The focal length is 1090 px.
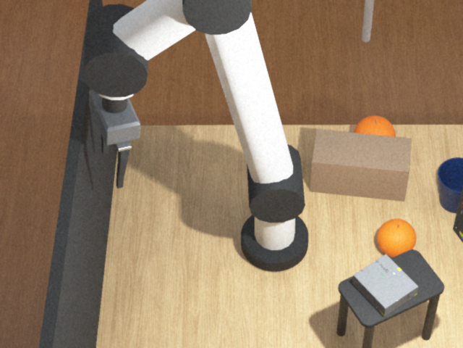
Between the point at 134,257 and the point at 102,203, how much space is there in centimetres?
12.5

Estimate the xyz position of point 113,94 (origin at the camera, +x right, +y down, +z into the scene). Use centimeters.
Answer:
(-18.2, -12.2, 167.4)

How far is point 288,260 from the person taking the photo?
2015 millimetres

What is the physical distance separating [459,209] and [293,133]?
401mm

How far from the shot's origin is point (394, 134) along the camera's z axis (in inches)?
85.62

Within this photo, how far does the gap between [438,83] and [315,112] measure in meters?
0.40

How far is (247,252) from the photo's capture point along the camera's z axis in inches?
80.08

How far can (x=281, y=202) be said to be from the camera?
188.9 cm

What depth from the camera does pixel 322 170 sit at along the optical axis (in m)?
2.10

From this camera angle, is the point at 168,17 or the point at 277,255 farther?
the point at 277,255

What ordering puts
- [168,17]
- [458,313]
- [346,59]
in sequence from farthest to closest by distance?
1. [346,59]
2. [458,313]
3. [168,17]

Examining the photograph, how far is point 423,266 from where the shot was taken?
1851 mm

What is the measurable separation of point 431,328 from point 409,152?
0.36m

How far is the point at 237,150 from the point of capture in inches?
87.70

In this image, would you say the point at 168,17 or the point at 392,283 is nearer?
the point at 168,17

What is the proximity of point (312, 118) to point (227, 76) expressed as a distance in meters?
1.66

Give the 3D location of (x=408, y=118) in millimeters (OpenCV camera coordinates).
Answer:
(536, -168, 3302)

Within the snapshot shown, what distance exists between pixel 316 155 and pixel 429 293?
39.8 centimetres

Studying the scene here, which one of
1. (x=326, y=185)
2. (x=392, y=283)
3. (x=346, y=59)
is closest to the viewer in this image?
(x=392, y=283)

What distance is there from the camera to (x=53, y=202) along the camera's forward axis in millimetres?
3130

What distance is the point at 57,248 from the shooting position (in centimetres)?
165.1

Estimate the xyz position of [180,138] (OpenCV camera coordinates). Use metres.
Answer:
(-0.105, -0.074, 2.252)

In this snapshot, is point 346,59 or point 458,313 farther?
point 346,59
